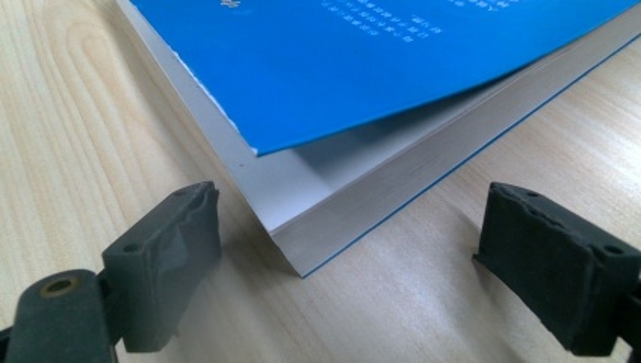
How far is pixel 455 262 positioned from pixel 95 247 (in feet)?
0.370

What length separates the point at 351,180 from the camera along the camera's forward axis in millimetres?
77

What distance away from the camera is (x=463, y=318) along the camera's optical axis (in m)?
0.093

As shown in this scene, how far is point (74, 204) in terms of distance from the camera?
11.0 cm

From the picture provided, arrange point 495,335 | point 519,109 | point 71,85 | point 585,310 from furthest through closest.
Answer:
point 71,85, point 519,109, point 495,335, point 585,310

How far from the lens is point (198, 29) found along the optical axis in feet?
0.268

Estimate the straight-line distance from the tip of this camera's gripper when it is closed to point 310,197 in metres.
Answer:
0.039

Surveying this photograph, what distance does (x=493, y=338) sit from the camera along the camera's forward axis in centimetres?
9.0

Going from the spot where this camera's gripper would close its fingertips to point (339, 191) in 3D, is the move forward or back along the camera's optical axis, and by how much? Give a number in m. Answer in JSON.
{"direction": "back", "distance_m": 0.036}

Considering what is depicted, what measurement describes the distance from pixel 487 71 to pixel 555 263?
47 mm

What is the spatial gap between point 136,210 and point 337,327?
0.075 metres

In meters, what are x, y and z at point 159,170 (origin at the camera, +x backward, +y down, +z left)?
(-0.117, -0.004, 0.057)

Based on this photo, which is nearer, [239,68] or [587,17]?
[239,68]

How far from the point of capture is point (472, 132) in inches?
3.98

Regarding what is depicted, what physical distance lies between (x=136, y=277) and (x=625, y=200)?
0.148 m

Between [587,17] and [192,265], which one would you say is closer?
[192,265]

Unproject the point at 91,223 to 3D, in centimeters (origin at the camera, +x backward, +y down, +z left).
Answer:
(-10.7, 1.4, 7.5)

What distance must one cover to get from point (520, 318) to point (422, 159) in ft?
0.175

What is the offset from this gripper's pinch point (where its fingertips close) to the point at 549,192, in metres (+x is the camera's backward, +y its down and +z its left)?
(-0.001, -0.002, -0.071)

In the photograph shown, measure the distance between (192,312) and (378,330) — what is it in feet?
0.175

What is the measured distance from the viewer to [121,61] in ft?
0.471

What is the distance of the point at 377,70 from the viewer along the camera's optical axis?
0.076m

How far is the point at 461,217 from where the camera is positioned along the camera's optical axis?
109 millimetres

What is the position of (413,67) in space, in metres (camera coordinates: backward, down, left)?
(-0.079, -0.027, -0.023)

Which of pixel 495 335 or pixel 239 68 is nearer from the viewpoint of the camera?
pixel 239 68

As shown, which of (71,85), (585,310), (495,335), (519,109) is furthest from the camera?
(71,85)

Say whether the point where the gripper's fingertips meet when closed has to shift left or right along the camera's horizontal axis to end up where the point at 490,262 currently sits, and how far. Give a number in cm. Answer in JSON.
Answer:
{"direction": "right", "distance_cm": 4.0}
